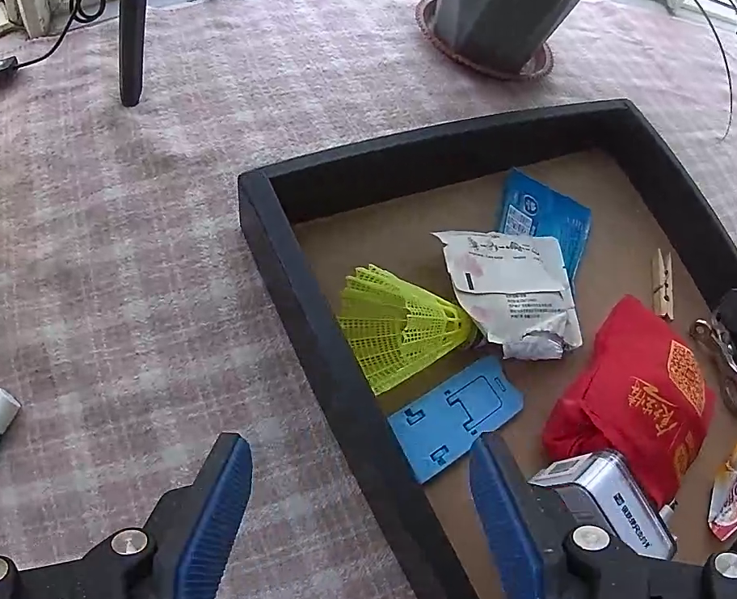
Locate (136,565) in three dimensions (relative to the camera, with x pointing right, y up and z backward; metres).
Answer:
(-0.037, -0.042, -0.065)

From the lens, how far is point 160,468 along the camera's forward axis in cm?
19.9

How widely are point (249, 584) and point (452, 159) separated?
25.1 cm

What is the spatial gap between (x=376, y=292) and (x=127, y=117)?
0.198m

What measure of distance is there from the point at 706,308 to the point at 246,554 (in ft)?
1.178

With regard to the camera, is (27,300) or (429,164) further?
(429,164)

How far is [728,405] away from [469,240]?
234 mm

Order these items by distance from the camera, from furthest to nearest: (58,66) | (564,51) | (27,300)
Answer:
(564,51) → (58,66) → (27,300)

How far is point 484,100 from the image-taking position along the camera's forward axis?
35.1cm

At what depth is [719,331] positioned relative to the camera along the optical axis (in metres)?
0.302

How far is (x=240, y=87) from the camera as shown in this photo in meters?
0.310

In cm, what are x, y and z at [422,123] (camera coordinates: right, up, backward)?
(3.7, 12.0, -32.3)

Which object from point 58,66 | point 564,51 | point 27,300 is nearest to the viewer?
point 27,300

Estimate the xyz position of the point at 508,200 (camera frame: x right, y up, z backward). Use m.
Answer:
(0.088, 0.062, -0.301)

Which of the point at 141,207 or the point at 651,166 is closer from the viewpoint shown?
the point at 141,207

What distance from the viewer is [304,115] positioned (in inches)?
12.15

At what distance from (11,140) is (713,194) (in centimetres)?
57.5

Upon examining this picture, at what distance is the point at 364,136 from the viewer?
306mm

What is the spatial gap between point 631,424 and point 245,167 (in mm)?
254

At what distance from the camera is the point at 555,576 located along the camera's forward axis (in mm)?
66

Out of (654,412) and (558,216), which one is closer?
(654,412)

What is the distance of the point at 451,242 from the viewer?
25.6 cm

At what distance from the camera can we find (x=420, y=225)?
28.2 centimetres
